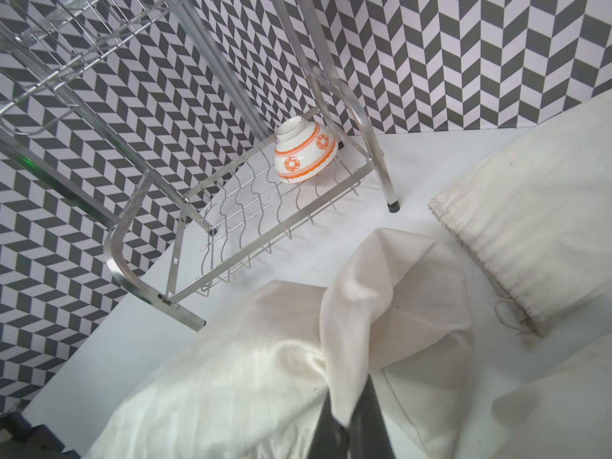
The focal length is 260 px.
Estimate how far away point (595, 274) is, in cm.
20.0
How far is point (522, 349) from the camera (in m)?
0.20
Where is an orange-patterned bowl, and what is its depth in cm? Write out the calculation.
Position in the image: (304, 157)
Endpoints: (275, 170), (324, 127)
Apparent size = √((324 − 275)² + (170 − 127)²) = 65 px
True size ≈ 10.6 cm
Distance = focal length × true size / apparent size = 260 × 10.6 / 65 = 42.4 cm
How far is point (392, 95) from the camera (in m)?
0.44
